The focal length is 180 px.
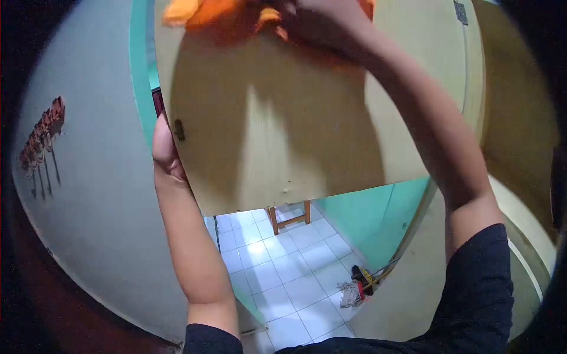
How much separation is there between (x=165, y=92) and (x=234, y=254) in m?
1.970

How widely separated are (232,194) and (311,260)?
1630 millimetres

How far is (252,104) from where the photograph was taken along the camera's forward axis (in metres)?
0.184

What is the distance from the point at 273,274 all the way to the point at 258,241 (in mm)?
487

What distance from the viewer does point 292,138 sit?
0.709ft

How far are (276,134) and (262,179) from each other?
0.212 ft

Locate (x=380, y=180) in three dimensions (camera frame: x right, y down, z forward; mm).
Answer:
(161, -13, 286)

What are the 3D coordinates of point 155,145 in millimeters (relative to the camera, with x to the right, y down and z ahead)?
(-168, -53, 179)

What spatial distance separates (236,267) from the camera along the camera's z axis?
169.6cm

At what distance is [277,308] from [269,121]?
61.93 inches

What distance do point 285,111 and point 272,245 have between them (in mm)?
1898

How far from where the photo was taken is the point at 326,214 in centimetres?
211.3

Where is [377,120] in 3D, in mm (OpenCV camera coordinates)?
(128, -97, 226)

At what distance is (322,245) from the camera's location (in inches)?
71.03

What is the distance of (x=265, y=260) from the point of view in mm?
1734

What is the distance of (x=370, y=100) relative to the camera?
8.18 inches

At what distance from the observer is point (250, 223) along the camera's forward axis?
7.409ft

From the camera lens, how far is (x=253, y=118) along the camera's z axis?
0.634ft
